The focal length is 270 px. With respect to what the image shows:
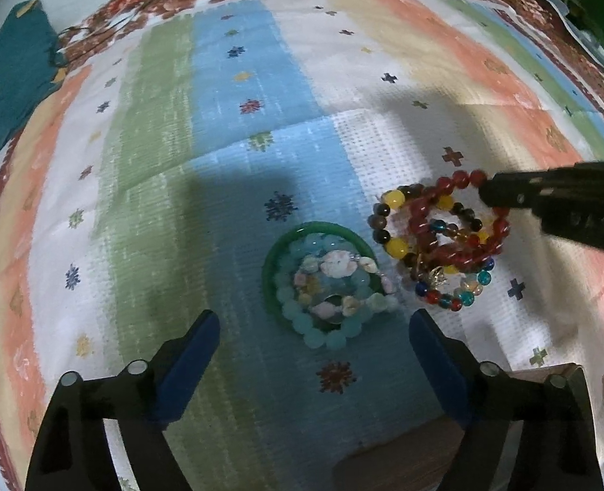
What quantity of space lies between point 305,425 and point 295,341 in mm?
53

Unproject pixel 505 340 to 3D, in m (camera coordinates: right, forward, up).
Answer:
(0.139, 0.140, -0.066)

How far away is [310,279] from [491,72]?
1.163 feet

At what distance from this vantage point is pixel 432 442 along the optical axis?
12.1cm

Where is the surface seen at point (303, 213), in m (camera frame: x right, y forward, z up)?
(0.001, 0.180, 0.021)

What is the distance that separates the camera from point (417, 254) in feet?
0.53

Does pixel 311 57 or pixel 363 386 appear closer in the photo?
pixel 363 386

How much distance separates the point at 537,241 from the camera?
15.9 centimetres

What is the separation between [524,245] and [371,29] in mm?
317

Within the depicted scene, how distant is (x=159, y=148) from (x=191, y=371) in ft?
0.67

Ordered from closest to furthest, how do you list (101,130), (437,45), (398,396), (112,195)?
(398,396) → (112,195) → (101,130) → (437,45)

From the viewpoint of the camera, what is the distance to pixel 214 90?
0.23 metres

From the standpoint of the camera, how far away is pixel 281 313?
6.28 inches

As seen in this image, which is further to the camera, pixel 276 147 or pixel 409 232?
pixel 276 147

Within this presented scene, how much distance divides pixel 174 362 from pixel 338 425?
4.26 inches

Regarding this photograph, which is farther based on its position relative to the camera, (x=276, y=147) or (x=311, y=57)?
(x=311, y=57)

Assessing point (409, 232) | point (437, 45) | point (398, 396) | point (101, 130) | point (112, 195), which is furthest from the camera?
point (437, 45)

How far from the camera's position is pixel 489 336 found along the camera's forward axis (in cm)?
14.3

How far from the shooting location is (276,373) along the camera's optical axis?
146 mm

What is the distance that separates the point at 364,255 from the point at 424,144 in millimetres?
108

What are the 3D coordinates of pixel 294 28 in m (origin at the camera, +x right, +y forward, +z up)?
(-0.014, 0.273, 0.285)

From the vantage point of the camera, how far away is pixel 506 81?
232mm

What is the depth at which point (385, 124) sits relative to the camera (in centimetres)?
19.9
